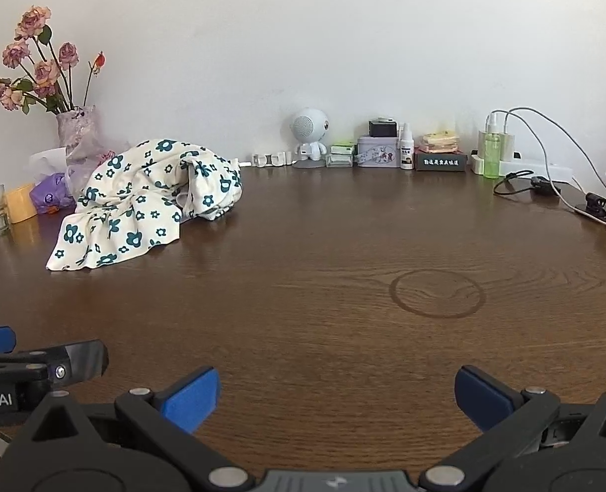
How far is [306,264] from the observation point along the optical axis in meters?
0.34

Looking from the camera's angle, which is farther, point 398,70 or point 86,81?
point 86,81

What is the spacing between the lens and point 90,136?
0.86 meters

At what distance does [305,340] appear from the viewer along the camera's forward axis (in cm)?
23.9

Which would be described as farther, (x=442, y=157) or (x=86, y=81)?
(x=86, y=81)

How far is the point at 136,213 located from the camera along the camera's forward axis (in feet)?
1.44

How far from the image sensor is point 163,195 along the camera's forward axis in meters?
0.48

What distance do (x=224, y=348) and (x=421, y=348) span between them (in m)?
0.13

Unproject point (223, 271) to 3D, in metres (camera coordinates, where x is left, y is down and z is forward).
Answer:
(0.076, 0.023, 0.349)

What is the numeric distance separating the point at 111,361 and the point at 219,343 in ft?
0.27

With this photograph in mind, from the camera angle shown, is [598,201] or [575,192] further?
[575,192]

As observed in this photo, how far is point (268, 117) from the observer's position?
84.4 centimetres

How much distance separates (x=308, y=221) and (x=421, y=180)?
27.6 centimetres

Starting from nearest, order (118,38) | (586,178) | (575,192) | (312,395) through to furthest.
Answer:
1. (312,395)
2. (575,192)
3. (586,178)
4. (118,38)

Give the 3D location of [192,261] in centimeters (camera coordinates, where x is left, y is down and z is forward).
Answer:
(11.5, 1.5, 37.6)

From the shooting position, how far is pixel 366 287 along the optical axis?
0.29 m

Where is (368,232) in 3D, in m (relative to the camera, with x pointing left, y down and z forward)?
(-0.073, -0.016, 0.411)

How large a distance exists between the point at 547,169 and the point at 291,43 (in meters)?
0.62

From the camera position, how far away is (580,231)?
0.38 metres

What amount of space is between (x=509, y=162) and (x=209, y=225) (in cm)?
56.3

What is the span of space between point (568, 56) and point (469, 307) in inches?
29.92

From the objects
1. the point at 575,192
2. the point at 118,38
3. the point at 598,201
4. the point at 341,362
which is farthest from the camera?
the point at 118,38

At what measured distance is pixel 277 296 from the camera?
0.30 metres
